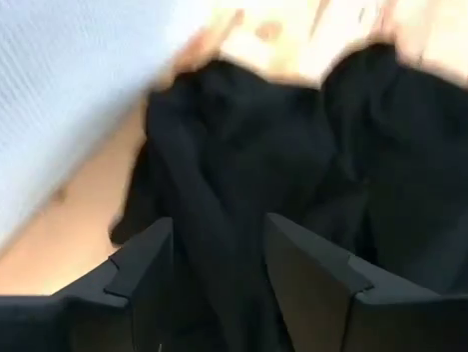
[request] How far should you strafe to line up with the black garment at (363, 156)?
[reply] 10.6 cm right
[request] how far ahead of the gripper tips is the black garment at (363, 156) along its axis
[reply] 11.1 cm
